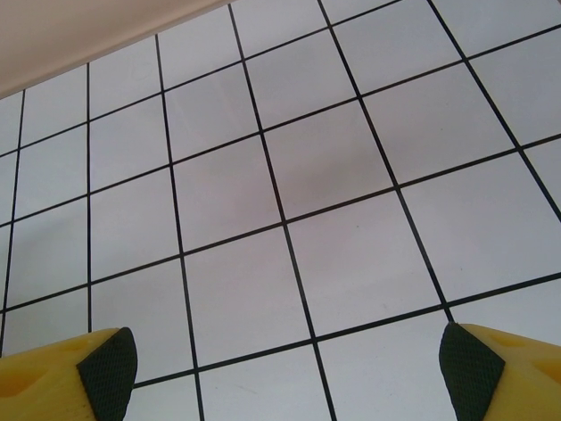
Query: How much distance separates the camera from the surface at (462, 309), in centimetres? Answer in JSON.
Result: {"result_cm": 25.2}
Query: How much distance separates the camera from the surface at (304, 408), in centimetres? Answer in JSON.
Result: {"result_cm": 25.3}
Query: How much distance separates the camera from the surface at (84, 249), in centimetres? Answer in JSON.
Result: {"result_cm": 35.3}
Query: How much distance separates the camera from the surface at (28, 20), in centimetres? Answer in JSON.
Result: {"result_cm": 42.8}
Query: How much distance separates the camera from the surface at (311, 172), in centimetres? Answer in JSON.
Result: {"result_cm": 32.1}
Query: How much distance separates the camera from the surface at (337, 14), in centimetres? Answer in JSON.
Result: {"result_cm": 38.1}
